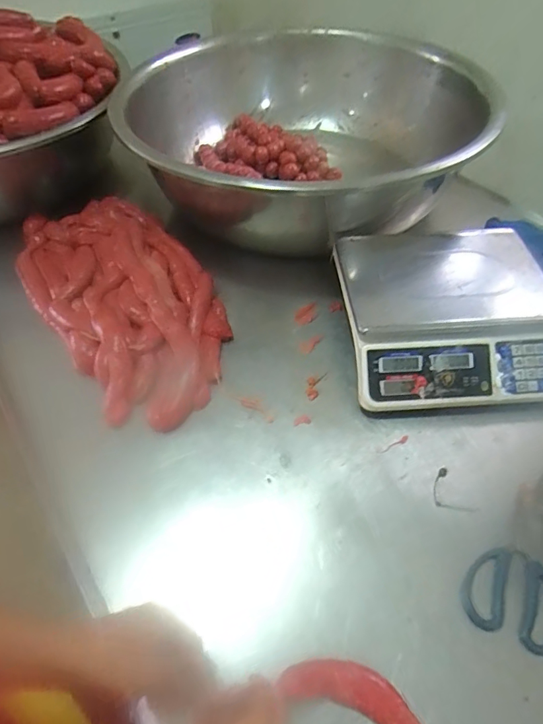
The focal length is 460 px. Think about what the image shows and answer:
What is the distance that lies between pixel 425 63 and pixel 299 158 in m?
0.32

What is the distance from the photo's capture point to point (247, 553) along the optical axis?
598mm

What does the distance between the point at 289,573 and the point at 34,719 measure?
299 millimetres

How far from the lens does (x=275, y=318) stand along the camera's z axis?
2.744 ft

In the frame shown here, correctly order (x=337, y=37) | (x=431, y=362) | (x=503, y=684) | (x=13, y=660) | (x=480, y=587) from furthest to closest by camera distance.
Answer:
(x=337, y=37)
(x=431, y=362)
(x=480, y=587)
(x=503, y=684)
(x=13, y=660)

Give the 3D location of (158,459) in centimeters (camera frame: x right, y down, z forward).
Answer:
(-16.1, 13.8, 65.2)

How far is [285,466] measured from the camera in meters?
0.64

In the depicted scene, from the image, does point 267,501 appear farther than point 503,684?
Yes

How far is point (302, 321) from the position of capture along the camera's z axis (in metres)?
0.82

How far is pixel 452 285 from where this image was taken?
2.373ft

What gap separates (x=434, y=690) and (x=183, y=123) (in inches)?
44.43

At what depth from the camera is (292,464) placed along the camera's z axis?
0.64 m

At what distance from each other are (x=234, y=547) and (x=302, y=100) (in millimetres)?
1118

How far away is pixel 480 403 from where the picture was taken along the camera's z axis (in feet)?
2.22

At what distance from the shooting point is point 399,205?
0.82 m

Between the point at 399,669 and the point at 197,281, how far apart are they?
63.1cm

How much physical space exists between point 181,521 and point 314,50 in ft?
3.67

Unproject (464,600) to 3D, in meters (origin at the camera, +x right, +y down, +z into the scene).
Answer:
(0.224, 0.277, 0.533)

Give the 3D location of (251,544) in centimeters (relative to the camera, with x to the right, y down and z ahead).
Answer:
(-2.6, 23.9, 60.1)

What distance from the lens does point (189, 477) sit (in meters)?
0.64

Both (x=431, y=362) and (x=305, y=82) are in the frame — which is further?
(x=305, y=82)

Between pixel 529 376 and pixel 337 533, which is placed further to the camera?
pixel 529 376

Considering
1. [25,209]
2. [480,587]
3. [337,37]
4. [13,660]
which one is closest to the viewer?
[13,660]
